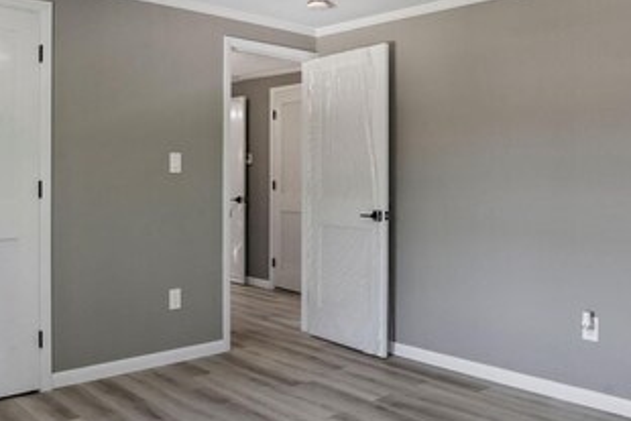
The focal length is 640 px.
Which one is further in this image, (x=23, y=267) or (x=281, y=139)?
(x=281, y=139)

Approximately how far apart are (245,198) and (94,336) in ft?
12.0

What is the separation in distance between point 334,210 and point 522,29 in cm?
176

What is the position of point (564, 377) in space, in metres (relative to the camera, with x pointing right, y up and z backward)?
(1.39, -0.94, -3.72)

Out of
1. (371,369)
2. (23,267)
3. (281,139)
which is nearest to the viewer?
(23,267)

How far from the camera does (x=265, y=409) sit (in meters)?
3.43

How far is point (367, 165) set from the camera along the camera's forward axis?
4489 millimetres

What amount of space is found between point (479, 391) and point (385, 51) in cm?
227

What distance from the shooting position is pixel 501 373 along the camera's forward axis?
13.1 feet

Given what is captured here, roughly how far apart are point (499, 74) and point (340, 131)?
3.96ft

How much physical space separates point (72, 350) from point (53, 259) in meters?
0.56

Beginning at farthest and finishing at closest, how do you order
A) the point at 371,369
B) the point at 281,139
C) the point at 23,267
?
the point at 281,139, the point at 371,369, the point at 23,267

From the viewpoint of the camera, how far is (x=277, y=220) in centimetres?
694

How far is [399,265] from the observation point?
4494 mm

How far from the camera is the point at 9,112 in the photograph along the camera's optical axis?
11.1 feet

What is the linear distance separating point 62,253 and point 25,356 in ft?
2.01

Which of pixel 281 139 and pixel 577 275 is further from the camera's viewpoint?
pixel 281 139

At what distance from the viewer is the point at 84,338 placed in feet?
12.3

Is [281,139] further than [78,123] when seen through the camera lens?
Yes

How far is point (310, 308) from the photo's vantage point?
16.4ft

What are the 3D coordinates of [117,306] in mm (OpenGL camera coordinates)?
(-1246, -595, -3907)

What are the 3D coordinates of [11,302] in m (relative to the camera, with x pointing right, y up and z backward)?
(-1.70, -0.51, -3.44)

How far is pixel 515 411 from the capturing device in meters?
3.52
